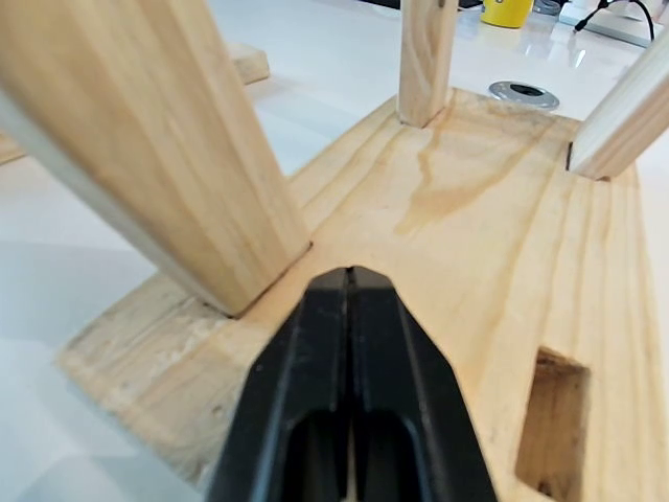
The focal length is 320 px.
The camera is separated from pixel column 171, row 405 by 3.0 inches.
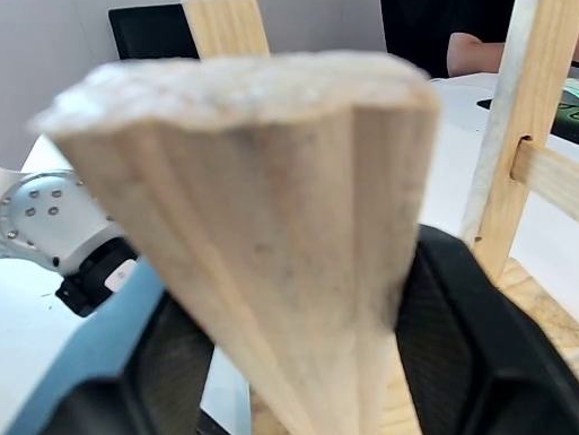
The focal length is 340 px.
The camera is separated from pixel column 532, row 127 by 6.5 inches.
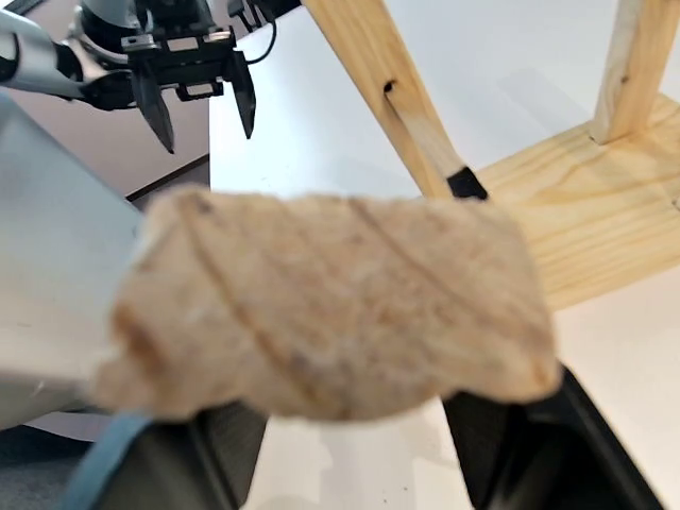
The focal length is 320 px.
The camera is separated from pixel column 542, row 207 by 10.7 inches.
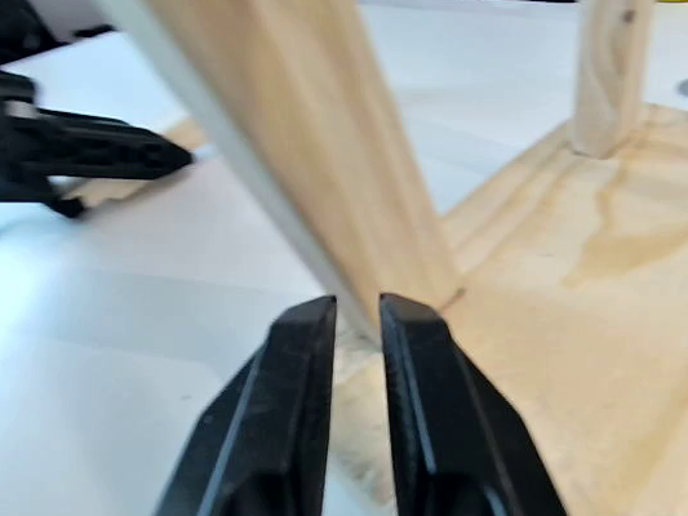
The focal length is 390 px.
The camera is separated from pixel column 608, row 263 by 5.5 inches.
